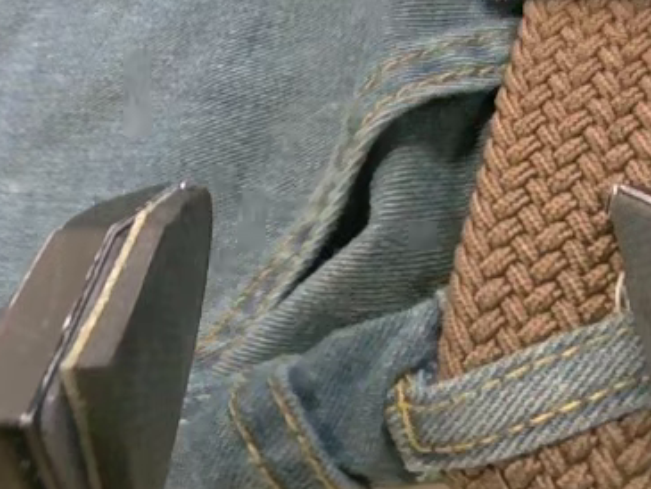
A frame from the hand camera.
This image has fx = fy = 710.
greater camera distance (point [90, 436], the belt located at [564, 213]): belt located at [564, 213]
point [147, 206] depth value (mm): 88
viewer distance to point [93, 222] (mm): 82
